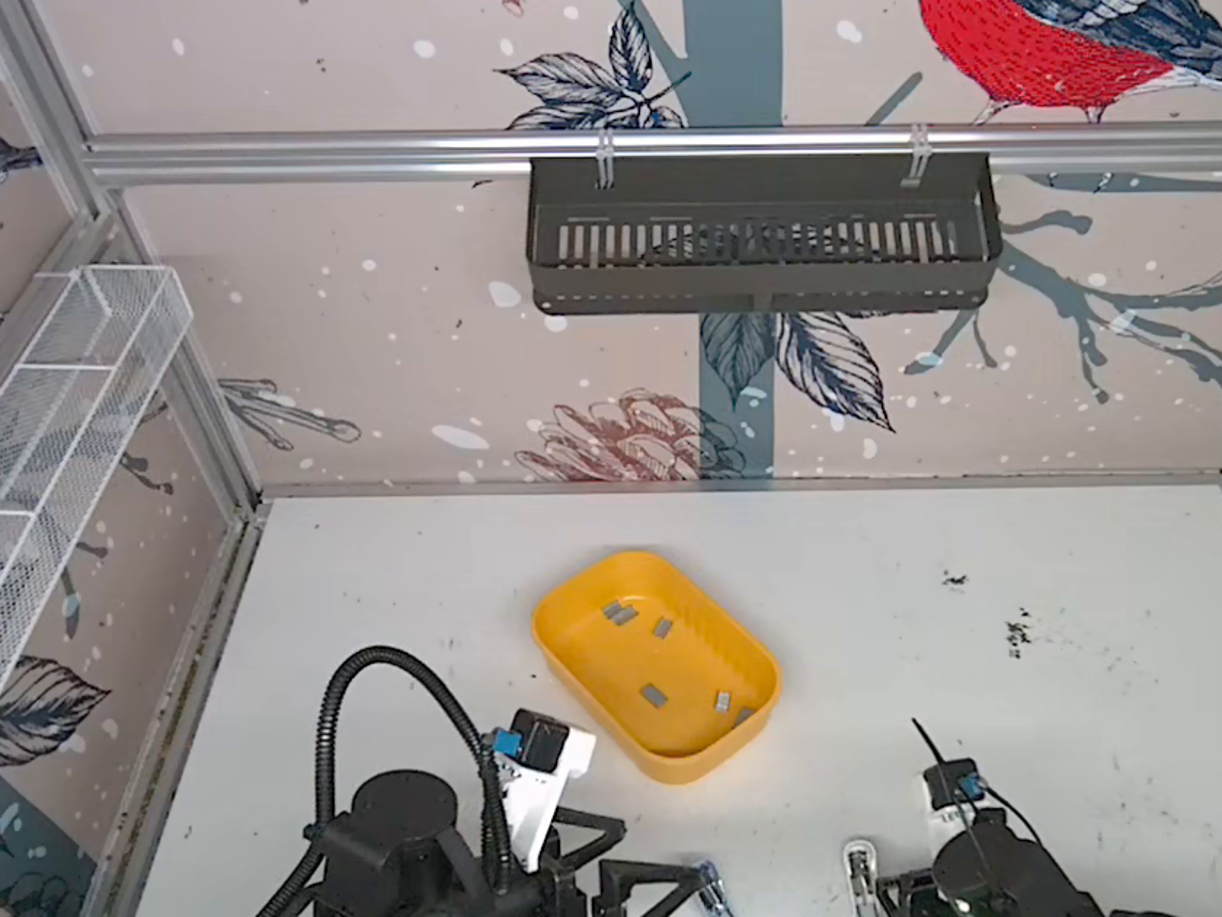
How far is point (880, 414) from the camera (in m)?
1.220
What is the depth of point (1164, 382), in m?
1.174
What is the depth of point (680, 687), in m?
1.062
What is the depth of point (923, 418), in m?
1.223
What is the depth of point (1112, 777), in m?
0.999
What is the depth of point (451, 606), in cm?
112.6
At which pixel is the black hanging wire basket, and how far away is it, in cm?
(696, 237), 107.4 cm
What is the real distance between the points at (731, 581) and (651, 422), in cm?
21.9
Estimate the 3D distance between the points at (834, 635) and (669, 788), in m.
0.247
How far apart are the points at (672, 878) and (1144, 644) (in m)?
0.647
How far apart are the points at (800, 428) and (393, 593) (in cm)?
49.3
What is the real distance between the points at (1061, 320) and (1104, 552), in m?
0.256
